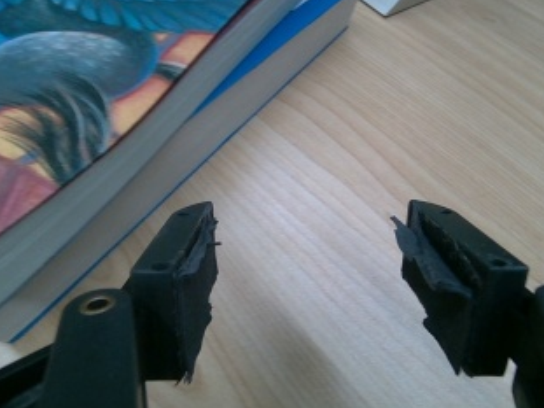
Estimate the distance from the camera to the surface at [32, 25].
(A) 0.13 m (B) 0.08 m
(A) 0.13 m
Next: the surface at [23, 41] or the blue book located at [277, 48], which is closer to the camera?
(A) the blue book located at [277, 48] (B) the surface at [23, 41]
(B) the surface at [23, 41]
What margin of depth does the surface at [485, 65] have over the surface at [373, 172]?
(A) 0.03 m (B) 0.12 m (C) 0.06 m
(C) 0.06 m
